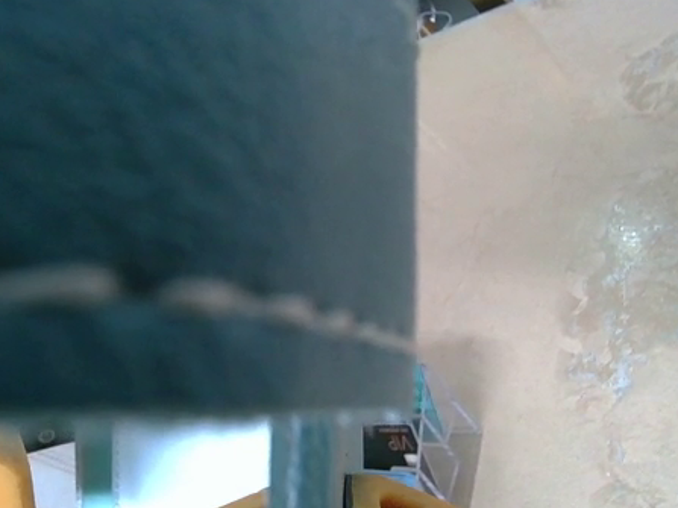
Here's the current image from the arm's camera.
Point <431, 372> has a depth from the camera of 470mm.
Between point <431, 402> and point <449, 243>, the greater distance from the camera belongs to point <449, 243>.
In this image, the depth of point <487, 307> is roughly 463mm.
